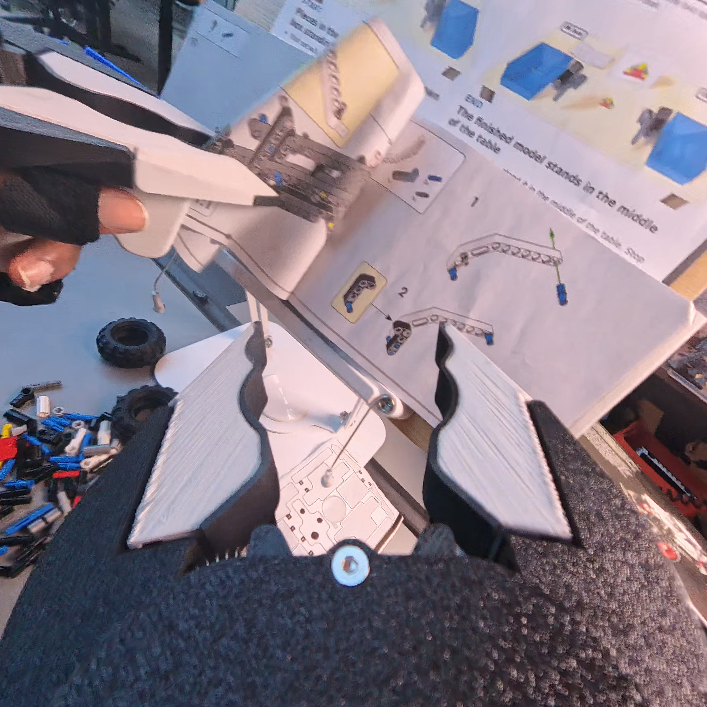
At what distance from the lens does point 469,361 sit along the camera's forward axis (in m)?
0.11

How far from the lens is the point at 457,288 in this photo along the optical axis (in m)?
0.18

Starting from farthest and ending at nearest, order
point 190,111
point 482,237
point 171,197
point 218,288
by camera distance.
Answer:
point 218,288 > point 190,111 > point 482,237 > point 171,197

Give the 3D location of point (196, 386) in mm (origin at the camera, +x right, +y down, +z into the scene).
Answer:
(-46, 10, 96)

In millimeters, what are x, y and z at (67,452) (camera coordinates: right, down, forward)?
(-215, 75, 245)

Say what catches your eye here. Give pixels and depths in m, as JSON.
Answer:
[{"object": "booklet", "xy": [512, 303], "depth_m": 0.171}]

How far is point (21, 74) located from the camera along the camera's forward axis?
0.13 meters

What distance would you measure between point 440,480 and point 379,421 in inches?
13.05

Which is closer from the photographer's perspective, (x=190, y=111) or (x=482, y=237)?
(x=482, y=237)

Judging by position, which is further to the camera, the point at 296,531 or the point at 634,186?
the point at 296,531

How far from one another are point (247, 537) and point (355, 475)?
0.28 meters

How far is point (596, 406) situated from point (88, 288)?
472mm

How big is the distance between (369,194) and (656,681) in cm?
20.0

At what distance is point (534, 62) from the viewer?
17.1 centimetres

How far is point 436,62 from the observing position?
187 mm

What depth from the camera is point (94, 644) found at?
4.6 cm

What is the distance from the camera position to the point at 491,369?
103mm

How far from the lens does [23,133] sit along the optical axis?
104mm
